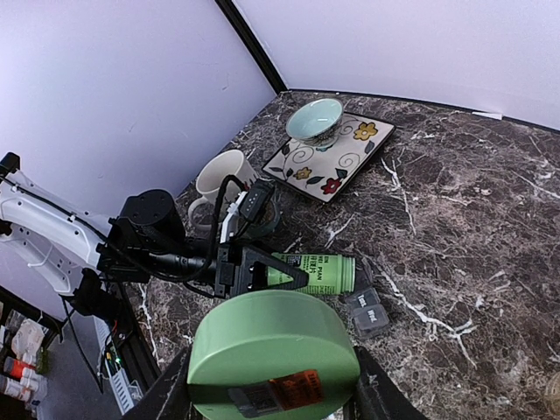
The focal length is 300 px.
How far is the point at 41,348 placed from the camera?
2.235 feet

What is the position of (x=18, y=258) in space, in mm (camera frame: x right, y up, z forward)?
(-673, -127, 594)

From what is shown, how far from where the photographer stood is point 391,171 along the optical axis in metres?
0.47

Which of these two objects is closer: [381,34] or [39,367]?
[381,34]

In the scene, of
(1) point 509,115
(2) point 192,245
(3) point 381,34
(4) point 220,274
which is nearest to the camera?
(4) point 220,274

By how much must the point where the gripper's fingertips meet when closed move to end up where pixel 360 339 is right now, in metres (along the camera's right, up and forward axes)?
(0.109, -0.106, 0.240)

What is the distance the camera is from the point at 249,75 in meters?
0.84

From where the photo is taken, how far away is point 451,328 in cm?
28.2

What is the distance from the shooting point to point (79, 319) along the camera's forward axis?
673 millimetres

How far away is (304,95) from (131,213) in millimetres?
612

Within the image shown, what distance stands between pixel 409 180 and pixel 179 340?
46.5 centimetres

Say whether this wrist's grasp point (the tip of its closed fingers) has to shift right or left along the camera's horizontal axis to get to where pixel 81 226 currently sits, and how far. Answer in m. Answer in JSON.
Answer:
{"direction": "left", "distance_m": 0.252}

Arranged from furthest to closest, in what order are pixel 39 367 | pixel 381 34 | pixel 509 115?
pixel 39 367 > pixel 381 34 > pixel 509 115

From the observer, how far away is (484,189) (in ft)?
1.17

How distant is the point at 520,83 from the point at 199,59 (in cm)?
75.5

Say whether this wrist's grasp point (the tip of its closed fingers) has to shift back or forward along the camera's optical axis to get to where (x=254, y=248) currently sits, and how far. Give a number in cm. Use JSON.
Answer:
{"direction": "forward", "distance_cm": 24.0}

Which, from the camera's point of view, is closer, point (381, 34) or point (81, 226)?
point (81, 226)

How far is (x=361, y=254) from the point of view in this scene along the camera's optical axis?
0.41 m

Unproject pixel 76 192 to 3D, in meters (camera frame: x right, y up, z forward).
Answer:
(-0.497, 0.048, 0.652)

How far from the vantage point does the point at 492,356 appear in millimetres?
236

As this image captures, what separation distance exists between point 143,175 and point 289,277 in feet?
1.89

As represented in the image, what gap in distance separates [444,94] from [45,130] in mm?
889

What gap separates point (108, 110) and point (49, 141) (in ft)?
0.55

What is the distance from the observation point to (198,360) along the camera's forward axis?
0.240ft

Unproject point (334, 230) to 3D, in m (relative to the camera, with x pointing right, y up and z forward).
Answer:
(0.098, -0.031, 0.458)

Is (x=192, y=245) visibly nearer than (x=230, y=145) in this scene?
Yes

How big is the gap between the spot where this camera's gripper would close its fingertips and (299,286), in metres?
0.25
